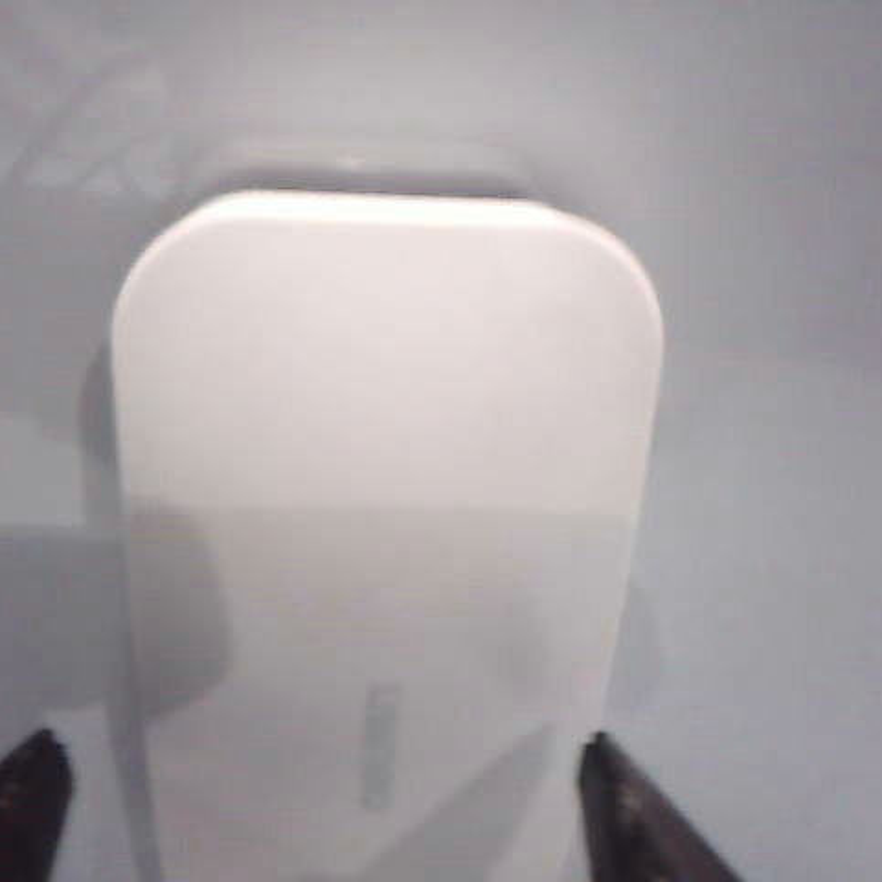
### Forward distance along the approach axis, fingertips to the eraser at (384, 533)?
1.9 cm

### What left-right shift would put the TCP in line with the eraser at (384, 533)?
right: 0.6 cm

